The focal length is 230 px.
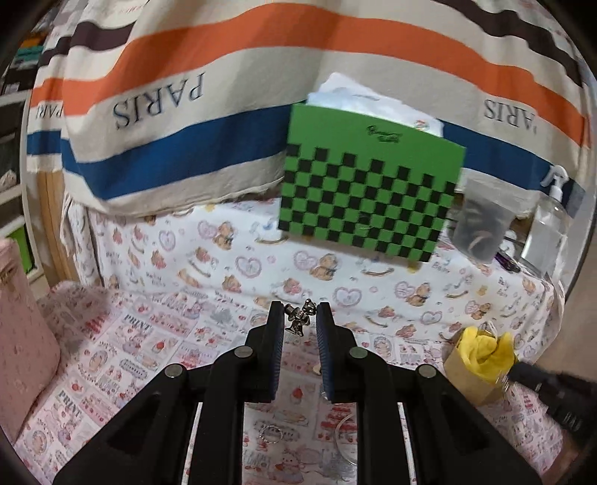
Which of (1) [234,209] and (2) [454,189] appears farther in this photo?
(1) [234,209]

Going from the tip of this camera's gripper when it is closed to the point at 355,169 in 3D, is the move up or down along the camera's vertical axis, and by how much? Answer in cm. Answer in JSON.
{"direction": "up", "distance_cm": 10.9}

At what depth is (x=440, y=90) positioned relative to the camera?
21.7 cm

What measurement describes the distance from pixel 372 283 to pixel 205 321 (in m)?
0.226

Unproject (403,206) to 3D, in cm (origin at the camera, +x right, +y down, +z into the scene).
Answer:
(10.4, -4.2, 20.4)

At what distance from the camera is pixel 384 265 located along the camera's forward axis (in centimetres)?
26.0

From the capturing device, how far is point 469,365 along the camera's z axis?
0.211m

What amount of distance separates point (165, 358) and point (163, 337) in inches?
1.36

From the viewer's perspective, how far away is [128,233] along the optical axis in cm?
31.8

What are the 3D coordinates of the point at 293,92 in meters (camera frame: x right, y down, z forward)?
(-0.005, -0.189, 0.231)

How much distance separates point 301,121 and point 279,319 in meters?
0.173

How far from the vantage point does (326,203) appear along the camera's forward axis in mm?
220

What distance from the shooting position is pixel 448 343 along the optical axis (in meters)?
0.292

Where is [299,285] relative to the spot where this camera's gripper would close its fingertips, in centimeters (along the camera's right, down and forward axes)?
(0.3, 1.1, 15.8)

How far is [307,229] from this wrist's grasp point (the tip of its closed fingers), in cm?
12.0

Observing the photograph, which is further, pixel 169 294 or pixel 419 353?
pixel 169 294

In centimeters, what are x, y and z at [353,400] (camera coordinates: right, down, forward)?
(1.9, 5.1, 6.3)

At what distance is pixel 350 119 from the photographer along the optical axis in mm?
178

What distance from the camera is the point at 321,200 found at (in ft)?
0.720

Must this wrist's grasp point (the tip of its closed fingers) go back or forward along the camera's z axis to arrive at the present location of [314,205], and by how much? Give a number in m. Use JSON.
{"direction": "forward", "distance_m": 0.093}

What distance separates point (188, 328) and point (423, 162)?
1.094 ft

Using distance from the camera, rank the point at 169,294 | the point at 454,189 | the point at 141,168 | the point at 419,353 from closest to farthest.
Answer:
1. the point at 454,189
2. the point at 141,168
3. the point at 419,353
4. the point at 169,294

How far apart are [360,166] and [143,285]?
39.5cm

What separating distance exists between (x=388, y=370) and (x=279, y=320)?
5.3cm

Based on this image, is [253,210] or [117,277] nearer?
[253,210]

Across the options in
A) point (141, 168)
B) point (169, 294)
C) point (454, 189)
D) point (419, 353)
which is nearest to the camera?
point (454, 189)

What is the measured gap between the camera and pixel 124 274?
0.364 meters
